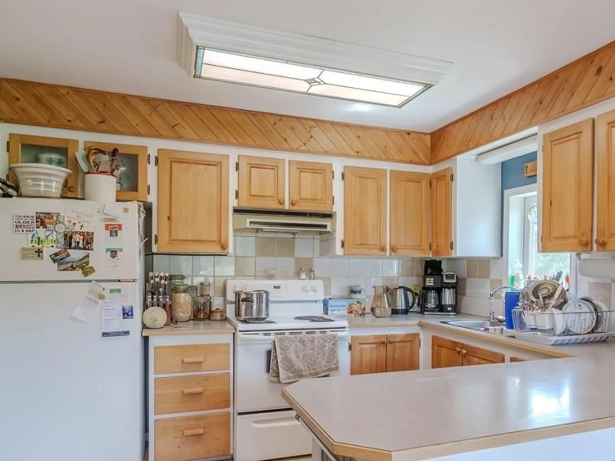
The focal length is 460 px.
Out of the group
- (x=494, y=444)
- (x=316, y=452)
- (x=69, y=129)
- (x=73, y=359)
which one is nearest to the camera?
(x=494, y=444)

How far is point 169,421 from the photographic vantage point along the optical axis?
291 cm

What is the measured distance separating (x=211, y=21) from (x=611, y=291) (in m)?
2.63

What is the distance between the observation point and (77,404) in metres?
2.59

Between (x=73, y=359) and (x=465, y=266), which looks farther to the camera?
(x=465, y=266)

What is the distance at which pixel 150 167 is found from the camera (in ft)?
10.9

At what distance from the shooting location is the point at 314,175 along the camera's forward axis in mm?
3665

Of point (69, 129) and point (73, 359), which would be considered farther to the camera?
point (69, 129)

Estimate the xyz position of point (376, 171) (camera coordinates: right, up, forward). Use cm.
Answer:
(60, 46, 383)

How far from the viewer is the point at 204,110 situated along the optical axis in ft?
11.3

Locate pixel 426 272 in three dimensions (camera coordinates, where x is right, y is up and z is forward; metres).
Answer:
(1.10, -0.41, 4.08)

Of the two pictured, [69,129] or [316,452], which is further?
[69,129]

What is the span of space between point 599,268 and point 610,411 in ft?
5.96

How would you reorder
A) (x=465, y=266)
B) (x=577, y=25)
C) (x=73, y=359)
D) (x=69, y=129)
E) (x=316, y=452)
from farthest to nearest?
1. (x=465, y=266)
2. (x=69, y=129)
3. (x=73, y=359)
4. (x=577, y=25)
5. (x=316, y=452)

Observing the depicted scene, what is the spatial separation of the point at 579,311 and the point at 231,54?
7.53 feet

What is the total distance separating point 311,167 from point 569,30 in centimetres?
194

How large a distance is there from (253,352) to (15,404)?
4.36 feet

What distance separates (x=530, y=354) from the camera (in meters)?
2.35

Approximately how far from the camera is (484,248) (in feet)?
12.0

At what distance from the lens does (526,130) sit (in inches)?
114

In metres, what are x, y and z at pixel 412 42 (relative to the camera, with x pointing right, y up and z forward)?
(0.55, 0.93, 2.41)

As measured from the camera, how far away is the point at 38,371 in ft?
8.33

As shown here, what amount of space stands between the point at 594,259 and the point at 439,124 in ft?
5.35
